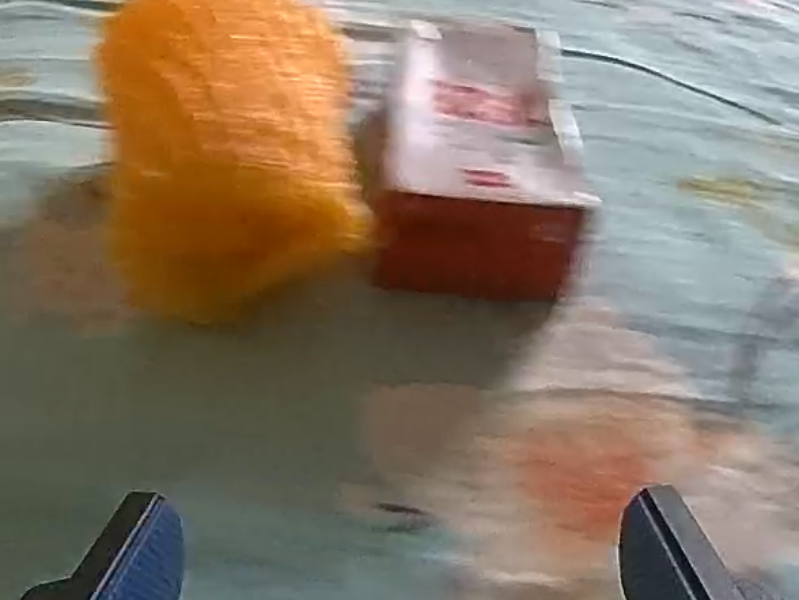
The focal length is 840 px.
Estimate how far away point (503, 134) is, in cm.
20.4
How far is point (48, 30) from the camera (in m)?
0.262
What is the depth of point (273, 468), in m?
0.165
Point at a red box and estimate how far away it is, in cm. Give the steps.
Pixel: (483, 202)
Endpoints: (381, 148), (582, 170)
Size in pixels = √((582 − 381)² + (170 − 148)²) = 202 px
Physical size ≈ 4.8 cm
Distance from the camera = focal length × physical size ÷ size in pixels = 840 × 4.8 ÷ 202 = 20.0 cm
